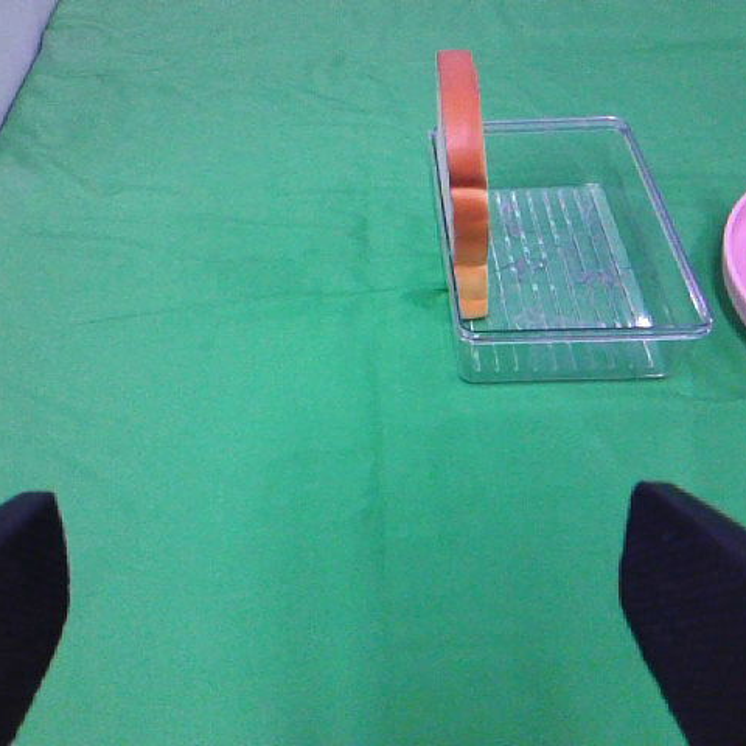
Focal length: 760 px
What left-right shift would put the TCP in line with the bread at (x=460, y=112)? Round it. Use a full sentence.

Laterally, the bread at (x=460, y=112) lies away from the gripper tips by 7cm to the right.

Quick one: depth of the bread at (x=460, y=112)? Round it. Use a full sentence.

The bread at (x=460, y=112) is at a depth of 40cm.

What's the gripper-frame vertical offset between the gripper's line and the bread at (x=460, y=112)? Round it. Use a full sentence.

According to the wrist camera, the bread at (x=460, y=112) sits relative to the claw's center line at 4cm up.

